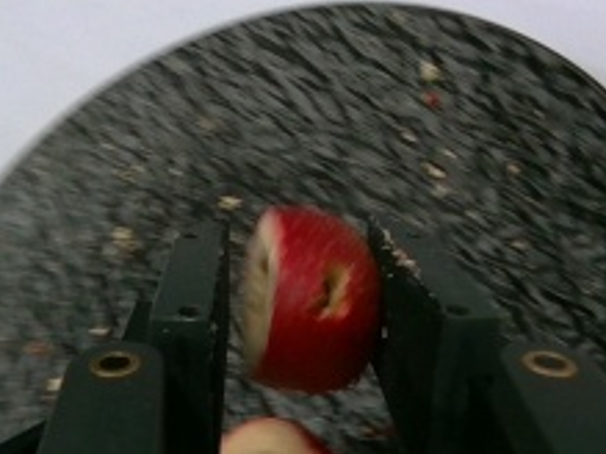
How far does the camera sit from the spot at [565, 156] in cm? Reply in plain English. 14.3cm from the camera.
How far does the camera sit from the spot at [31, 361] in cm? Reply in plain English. 17.0cm from the camera.
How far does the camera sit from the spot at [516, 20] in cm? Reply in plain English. 20.2cm from the camera.
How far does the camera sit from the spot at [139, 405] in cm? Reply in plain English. 6.1cm from the camera.
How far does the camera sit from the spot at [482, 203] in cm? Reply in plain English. 14.9cm from the camera.
